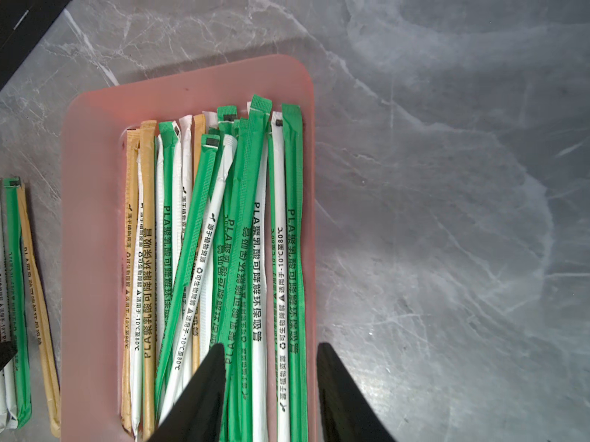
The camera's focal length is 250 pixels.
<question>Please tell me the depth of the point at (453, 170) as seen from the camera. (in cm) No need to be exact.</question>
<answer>The distance from the camera to the point at (453, 170) is 16 centimeters.</answer>
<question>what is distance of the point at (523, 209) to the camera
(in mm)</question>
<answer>Measured from the camera, the point at (523, 209) is 152 millimeters away.</answer>
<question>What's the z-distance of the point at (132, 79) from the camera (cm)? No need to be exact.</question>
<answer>Along the camera's viewing axis, the point at (132, 79) is 21 centimeters out.</answer>
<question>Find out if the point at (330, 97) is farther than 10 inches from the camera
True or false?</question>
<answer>False.</answer>
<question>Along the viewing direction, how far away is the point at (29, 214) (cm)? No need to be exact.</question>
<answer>The point at (29, 214) appears at a camera distance of 23 centimeters.</answer>
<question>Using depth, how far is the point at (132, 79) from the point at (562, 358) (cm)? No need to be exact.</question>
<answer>The vector from the point at (132, 79) to the point at (562, 358) has a length of 35 centimeters.</answer>
